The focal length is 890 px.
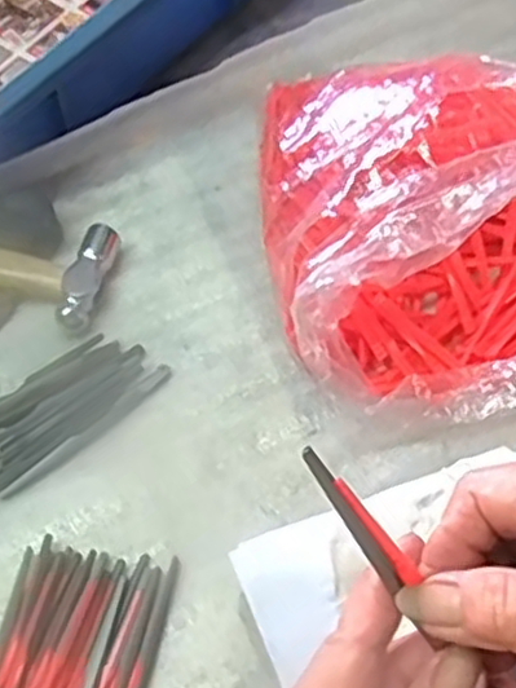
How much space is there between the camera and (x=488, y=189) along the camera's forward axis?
363mm

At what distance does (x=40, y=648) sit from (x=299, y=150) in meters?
0.274

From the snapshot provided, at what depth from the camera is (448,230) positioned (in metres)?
0.376

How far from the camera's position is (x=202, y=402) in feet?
1.449

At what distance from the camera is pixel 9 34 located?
1.932 ft

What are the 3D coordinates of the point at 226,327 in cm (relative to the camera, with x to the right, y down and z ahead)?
(-1.7, -0.8, 46.7)

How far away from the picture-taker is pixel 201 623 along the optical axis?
386 mm

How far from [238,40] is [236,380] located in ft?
0.843

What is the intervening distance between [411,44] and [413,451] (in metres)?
0.275

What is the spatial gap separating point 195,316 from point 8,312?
0.331 feet

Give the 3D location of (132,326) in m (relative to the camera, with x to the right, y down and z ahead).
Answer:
(-0.066, -0.008, 0.466)

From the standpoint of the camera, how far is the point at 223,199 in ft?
1.689

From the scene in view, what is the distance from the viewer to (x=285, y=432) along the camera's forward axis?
0.432m

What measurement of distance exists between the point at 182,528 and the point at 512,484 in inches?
7.52

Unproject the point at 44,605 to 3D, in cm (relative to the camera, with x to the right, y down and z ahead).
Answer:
(-9.4, 11.6, 38.2)

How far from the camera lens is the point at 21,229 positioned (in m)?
0.492

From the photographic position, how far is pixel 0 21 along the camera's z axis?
59.8cm

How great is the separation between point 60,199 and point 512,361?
25.9 centimetres
